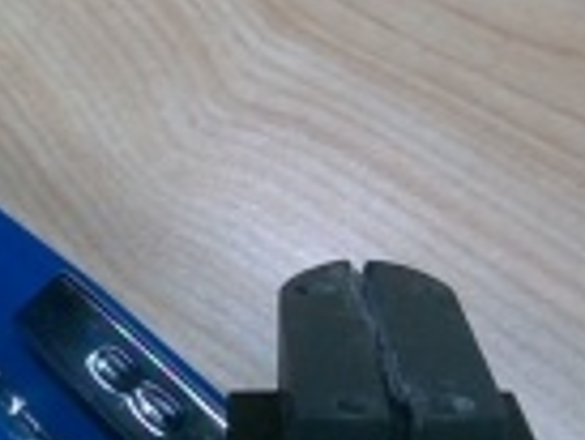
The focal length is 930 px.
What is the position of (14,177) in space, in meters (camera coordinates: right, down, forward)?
(-0.044, -0.007, 0.146)

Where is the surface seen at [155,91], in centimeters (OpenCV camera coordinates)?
(-2.2, -2.0, 15.0)

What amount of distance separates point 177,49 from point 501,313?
0.07 metres

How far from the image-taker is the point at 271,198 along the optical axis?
13.4 centimetres

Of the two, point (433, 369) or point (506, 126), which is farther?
point (506, 126)

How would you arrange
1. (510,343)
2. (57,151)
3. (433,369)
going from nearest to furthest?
1. (433,369)
2. (510,343)
3. (57,151)

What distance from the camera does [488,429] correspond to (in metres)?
0.08

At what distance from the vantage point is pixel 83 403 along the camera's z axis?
0.09 m

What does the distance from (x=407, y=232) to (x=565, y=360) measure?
0.03m

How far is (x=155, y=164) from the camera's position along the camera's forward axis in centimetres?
14.2

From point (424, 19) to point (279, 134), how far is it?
0.03 m

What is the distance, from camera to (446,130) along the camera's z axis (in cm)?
13.4

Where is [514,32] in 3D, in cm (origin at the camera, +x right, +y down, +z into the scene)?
(3.3, -2.8, 14.2)

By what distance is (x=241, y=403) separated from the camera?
0.282 feet

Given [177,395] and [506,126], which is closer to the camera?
[177,395]

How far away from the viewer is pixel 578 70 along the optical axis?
0.444 ft

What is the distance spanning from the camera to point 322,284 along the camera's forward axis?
0.325 feet

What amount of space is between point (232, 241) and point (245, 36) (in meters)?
0.04

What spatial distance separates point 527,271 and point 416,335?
1.48 inches

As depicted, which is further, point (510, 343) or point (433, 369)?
point (510, 343)

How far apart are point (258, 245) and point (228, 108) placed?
0.03m

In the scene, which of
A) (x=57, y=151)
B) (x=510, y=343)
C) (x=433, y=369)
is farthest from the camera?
(x=57, y=151)

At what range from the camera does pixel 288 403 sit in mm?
81
